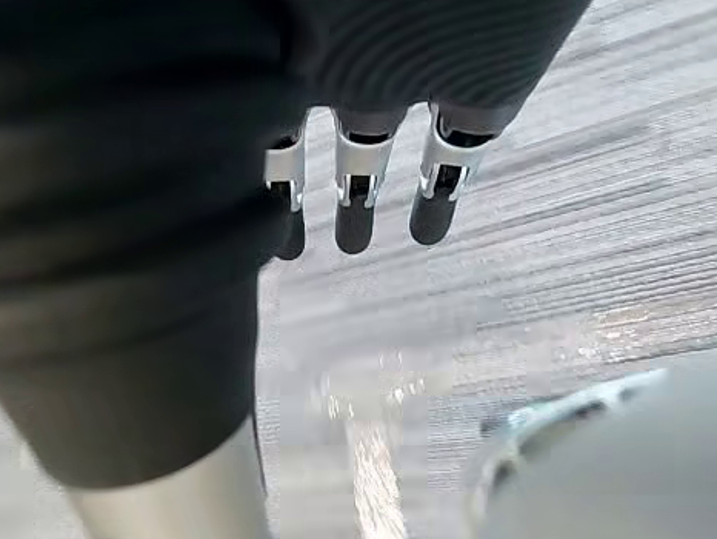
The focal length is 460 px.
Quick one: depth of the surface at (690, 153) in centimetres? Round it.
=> 52
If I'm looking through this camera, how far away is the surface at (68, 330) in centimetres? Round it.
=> 5
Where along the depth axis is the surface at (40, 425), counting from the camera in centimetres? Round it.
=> 6
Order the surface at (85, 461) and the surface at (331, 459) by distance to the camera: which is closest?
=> surface at (85, 461)
